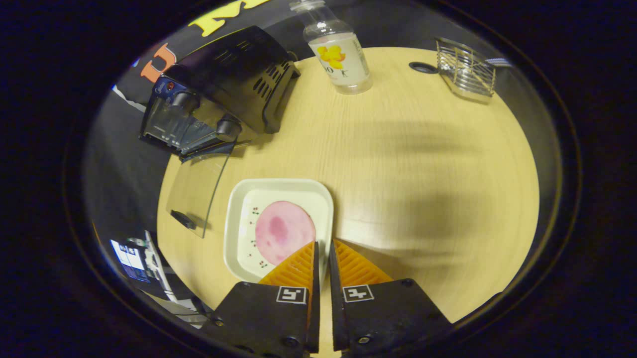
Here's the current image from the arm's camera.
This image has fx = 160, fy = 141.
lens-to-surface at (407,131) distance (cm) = 15.7
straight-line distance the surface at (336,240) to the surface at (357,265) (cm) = 4.2
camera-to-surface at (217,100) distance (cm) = 13.0
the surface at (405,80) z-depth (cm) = 18.3
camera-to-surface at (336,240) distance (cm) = 13.6
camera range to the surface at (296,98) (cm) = 24.8
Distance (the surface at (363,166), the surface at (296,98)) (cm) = 19.3
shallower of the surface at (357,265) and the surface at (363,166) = surface at (357,265)
